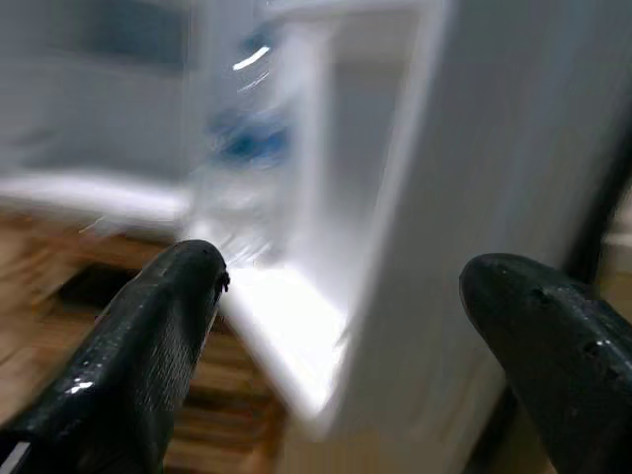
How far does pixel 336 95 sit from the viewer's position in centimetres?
31.1

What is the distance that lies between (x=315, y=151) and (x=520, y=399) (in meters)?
0.280

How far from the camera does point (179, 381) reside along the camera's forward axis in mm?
76

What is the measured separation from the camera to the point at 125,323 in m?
0.063

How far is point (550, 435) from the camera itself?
0.075m

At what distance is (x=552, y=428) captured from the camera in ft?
0.244

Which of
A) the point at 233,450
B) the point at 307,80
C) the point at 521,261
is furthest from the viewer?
the point at 233,450

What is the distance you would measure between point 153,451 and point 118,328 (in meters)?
0.023

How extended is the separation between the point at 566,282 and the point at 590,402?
20 millimetres

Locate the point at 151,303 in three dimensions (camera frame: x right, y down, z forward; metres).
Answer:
(-0.028, 0.012, 0.067)

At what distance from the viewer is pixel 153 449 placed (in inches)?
2.67

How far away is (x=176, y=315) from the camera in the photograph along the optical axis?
2.82 inches

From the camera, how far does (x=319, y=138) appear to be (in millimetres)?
335

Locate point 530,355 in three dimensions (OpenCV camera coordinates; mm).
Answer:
(42, 24, 78)

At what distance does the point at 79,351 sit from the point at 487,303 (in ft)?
0.266

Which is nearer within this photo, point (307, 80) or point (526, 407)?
point (526, 407)

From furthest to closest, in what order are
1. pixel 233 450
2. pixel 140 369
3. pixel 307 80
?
pixel 233 450 > pixel 307 80 > pixel 140 369

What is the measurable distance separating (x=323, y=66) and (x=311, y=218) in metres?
0.124

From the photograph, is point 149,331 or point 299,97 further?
point 299,97

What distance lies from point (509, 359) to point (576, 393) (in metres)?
0.019

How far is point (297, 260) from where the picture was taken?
1.189ft

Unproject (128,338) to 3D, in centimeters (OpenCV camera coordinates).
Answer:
(-2.9, 1.6, 6.1)

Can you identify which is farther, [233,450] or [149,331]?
[233,450]
